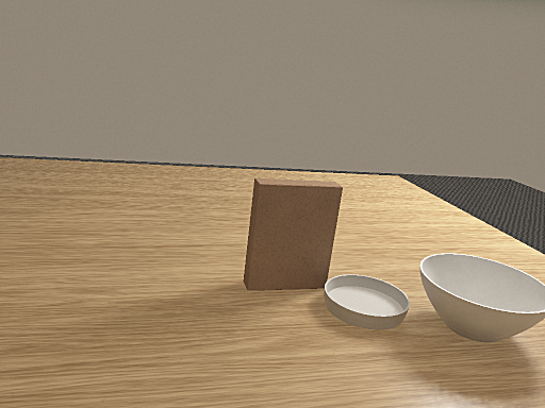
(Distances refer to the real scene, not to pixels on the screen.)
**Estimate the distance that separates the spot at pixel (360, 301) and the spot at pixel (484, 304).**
0.168 m

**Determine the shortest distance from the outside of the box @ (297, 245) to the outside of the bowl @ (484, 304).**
0.113 m

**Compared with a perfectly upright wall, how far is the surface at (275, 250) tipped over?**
0 deg

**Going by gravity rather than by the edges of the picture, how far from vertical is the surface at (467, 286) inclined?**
37 deg

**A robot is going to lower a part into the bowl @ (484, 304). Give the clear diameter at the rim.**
0.151 m

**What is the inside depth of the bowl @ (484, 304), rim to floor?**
0.064 m

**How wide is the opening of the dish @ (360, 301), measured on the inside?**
0.104 m

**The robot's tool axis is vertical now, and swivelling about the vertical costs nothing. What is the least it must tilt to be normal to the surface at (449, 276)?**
58 deg

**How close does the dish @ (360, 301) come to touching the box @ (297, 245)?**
0.008 m

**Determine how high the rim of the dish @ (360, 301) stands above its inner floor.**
0.016 m

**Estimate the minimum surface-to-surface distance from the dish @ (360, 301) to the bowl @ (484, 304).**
0.023 m

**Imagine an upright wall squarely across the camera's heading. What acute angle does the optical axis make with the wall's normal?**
18 deg

